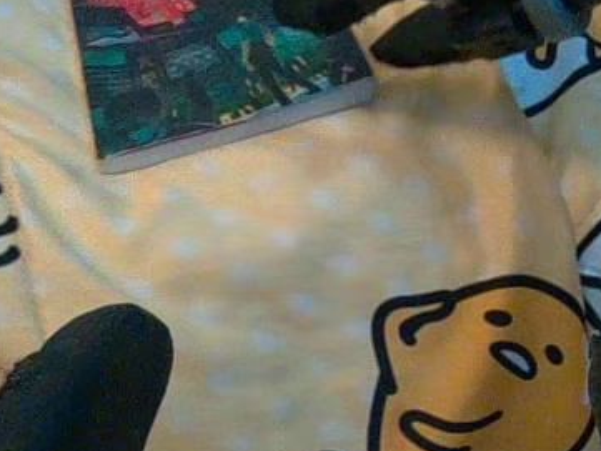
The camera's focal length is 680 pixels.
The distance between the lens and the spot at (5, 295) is 11 inches.
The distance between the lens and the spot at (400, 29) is 13 inches.
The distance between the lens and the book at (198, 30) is 15 inches.
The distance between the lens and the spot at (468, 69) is 13 inches.
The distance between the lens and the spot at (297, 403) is 12 inches.
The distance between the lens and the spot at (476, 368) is 12 inches.
